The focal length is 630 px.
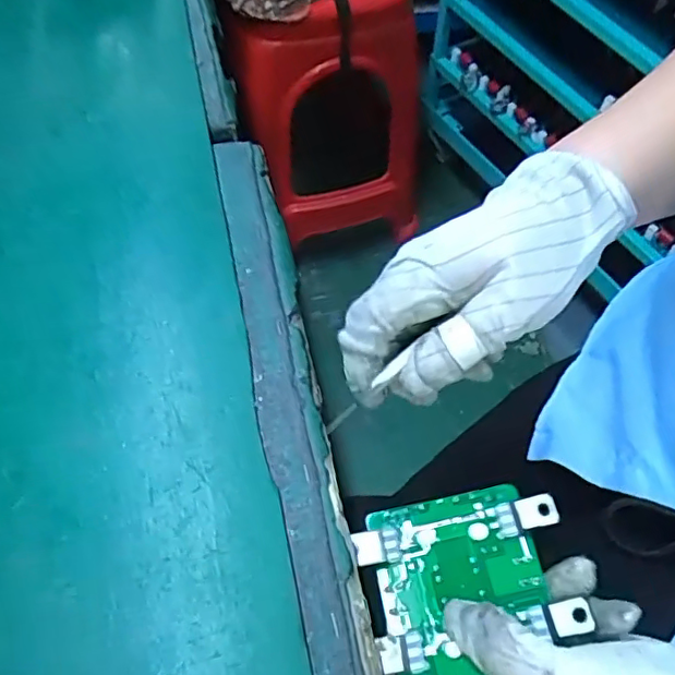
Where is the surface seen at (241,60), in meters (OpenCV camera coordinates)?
(-0.136, -0.394, 0.978)

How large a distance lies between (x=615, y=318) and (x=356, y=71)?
0.73 metres

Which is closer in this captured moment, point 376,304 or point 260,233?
point 376,304

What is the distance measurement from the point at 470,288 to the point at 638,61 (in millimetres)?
1013

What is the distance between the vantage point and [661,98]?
0.31 meters

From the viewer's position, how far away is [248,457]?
0.916 feet

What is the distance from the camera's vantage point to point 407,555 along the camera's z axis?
0.912 feet

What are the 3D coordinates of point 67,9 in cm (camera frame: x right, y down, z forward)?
(-18.4, -22.2, 47.7)

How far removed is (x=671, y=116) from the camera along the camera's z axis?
0.30m

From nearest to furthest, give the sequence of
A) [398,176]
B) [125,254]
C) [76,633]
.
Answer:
[76,633] < [125,254] < [398,176]

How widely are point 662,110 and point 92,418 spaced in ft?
0.99

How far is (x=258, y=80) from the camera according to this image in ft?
3.31

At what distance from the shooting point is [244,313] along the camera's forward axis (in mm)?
326

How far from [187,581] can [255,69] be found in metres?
0.89

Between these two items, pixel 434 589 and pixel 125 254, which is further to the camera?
pixel 125 254

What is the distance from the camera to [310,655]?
23.2cm

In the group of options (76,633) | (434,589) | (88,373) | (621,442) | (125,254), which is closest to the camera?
(76,633)

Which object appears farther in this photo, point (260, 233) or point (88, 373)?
point (260, 233)

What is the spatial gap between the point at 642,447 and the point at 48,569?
1.090ft

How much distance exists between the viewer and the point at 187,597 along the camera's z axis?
245 mm

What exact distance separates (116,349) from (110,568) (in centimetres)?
10.7

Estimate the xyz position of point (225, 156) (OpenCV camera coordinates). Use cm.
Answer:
(-6.5, -10.4, 39.0)

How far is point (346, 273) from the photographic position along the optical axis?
130.7 cm
